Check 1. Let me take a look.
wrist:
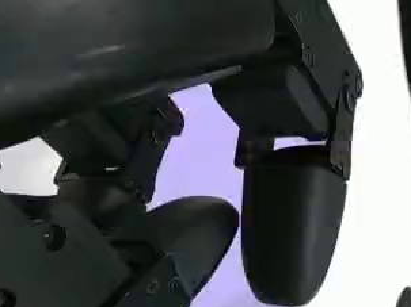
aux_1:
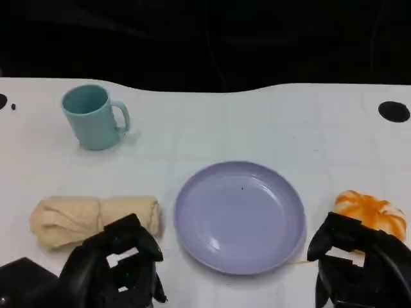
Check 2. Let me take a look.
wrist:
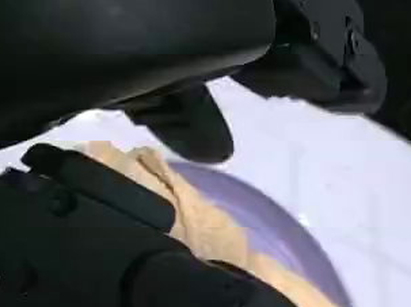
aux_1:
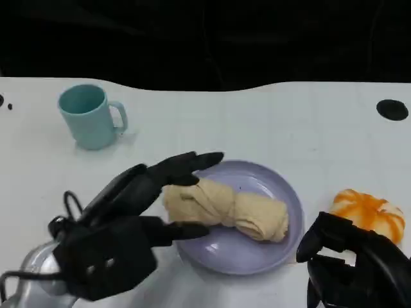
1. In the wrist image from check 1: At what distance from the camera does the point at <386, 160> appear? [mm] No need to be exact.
536
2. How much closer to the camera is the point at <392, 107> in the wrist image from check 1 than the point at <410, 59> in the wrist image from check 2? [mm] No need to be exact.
295
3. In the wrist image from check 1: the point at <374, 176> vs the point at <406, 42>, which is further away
point at <406, 42>
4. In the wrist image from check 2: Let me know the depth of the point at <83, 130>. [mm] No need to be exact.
376
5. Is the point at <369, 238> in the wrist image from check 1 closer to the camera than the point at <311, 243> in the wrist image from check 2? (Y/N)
N
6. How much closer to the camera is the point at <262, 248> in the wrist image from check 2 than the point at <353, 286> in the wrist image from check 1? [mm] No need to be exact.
148
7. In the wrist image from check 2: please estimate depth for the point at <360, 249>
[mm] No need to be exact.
417
